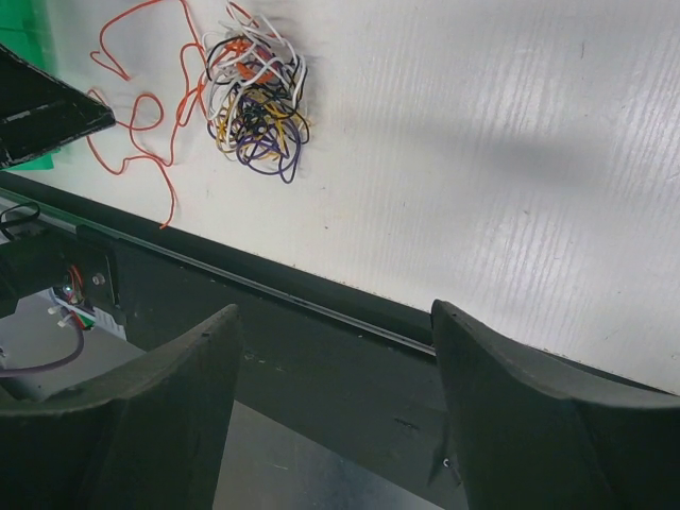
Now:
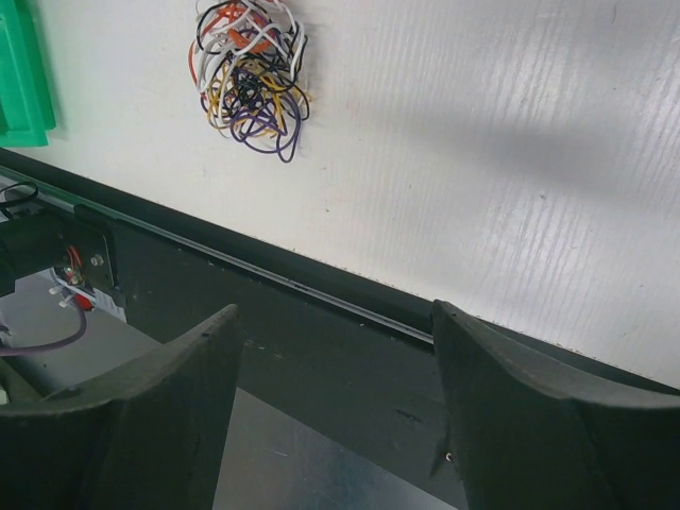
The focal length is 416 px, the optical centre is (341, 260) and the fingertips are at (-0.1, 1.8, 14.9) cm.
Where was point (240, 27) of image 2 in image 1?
[245, 59]
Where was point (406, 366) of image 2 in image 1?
[403, 375]
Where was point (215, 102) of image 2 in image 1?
[222, 128]
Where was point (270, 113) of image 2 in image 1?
[272, 137]
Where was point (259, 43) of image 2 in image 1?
[264, 74]
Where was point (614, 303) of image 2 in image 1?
[595, 309]
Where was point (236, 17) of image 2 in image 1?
[242, 51]
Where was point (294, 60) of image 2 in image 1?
[296, 89]
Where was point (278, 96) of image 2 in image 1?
[280, 122]
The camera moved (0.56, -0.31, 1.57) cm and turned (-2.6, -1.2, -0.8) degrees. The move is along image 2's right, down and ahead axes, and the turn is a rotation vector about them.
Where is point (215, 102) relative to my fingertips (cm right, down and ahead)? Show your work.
Match in image 1: (222, 128)
Lens distortion: small
Corrected for the turn = (222, 128) rotated by (2.6, 1.2, 0.8) degrees = (232, 106)
Parallax in x = 232 - 215 = 17 px
Pixels from centre = 232 - 341 = -109 px
Depth = (focal length * move right - pixels from centre * move ahead) / parallax = (416 * 0.56 - (-109) * 1.57) / 17 = (232.96 - (-171.13)) / 17 = 404.09 / 17 = 23.8 cm
Right of the camera = (x - centre x) * depth / focal length = (215 - 341) * 23.8 / 416 = -7.2 cm
Down from the camera = (y - centre y) * depth / focal length = (102 - 260) * 23.8 / 416 = -9.0 cm
Offset = (right, down, depth) - fingertips = (-7.2, -9.0, 23.8) - (-0.1, 1.8, 14.9) = (-7.1, -10.8, 8.9) cm
Between the fingers? no
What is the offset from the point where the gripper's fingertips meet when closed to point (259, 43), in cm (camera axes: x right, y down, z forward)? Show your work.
Match in image 1: (264, 74)
Lens distortion: small
Corrected for the turn = (264, 74) rotated by (2.6, 1.2, 0.8) degrees = (274, 51)
Parallax in x = 274 - 259 = 15 px
Pixels from centre = 274 - 341 = -67 px
Depth = (focal length * move right - pixels from centre * move ahead) / parallax = (416 * 0.56 - (-67) * 1.57) / 15 = (232.96 - (-105.19)) / 15 = 338.15 / 15 = 22.5 cm
Right of the camera ≈ -4.5 cm
Down from the camera ≈ -11.9 cm
Offset = (right, down, depth) - fingertips = (-4.5, -11.9, 22.5) - (-0.1, 1.8, 14.9) = (-4.4, -13.7, 7.6) cm
Between the fingers? no
